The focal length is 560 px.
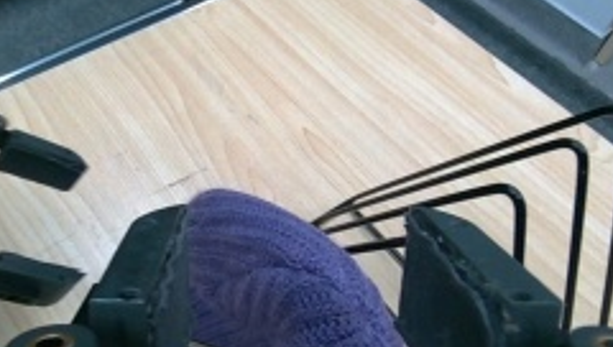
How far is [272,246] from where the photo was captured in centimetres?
14.8

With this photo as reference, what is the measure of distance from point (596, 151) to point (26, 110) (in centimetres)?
42.1

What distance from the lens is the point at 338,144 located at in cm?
40.6

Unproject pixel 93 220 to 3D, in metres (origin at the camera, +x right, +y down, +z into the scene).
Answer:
(-0.138, 0.030, 0.344)

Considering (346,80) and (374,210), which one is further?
(346,80)

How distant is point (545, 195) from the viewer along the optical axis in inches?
15.81

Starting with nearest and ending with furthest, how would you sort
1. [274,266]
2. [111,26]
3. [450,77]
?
[274,266] → [450,77] → [111,26]

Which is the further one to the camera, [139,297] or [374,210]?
[374,210]

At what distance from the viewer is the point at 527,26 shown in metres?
1.47

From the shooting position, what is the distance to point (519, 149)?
425 millimetres

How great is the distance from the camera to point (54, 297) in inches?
8.91

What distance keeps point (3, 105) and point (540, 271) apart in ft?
1.27

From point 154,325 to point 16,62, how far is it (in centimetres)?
138.1

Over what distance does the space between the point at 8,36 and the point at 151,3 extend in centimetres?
36.0

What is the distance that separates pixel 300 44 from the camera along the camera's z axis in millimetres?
466

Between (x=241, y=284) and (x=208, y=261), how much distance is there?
21 millimetres

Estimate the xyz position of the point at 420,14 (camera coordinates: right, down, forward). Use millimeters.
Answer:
(97, -138, 508)

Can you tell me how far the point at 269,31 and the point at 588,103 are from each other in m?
1.10

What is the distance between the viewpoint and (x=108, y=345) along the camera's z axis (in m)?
0.07

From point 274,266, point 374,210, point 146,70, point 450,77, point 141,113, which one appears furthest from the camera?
point 450,77

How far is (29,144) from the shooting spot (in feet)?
0.84

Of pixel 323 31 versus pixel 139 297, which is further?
pixel 323 31

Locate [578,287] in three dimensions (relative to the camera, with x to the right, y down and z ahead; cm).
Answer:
(16.8, 7.2, 35.9)
